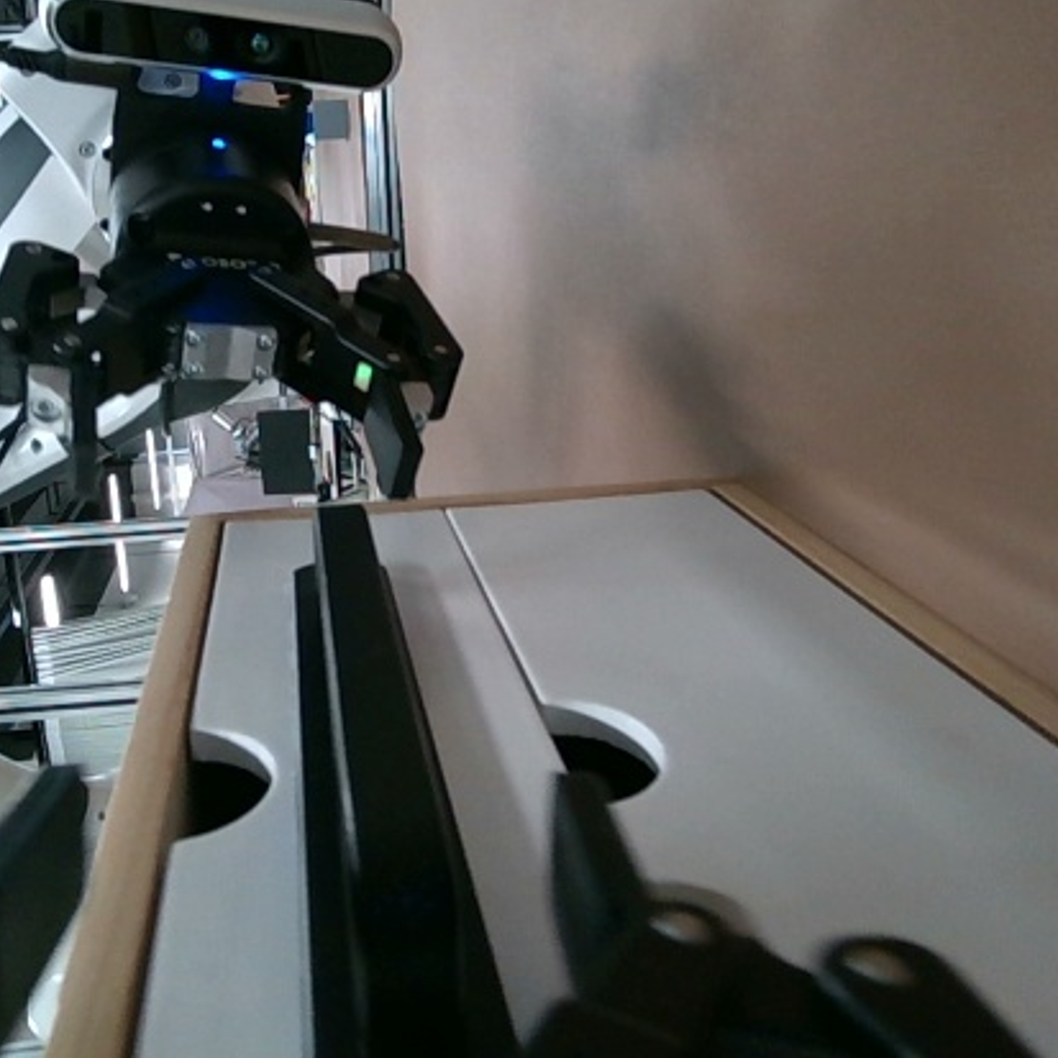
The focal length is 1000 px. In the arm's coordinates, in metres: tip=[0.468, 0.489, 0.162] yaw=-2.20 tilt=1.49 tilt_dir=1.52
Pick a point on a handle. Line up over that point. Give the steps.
Handle: pixel (382, 803)
Where the gripper would land: (322, 808)
Gap right in the picture ≈ 0.012 m
Gap up in the picture ≈ 0.020 m
Picture right, in the arm's axes = (cos(yaw), sin(yaw)) = (cos(-2.20), sin(-2.20)) = (-0.589, -0.808)
Picture up, in the arm's axes = (-sin(yaw), cos(yaw)) = (0.808, -0.589)
Move = gap right · picture right + gap up · picture up = 0.012 · (-0.589, -0.808) + 0.020 · (0.808, -0.589) = (0.009, -0.021) m
New position = tip + move = (0.468, 0.489) + (0.009, -0.021) = (0.477, 0.468) m
Distance to move = √(0.009² + (-0.021)²) = 0.023 m
Already lined up (within 0.02 m)? 0.023 ≥ 0.02, so no
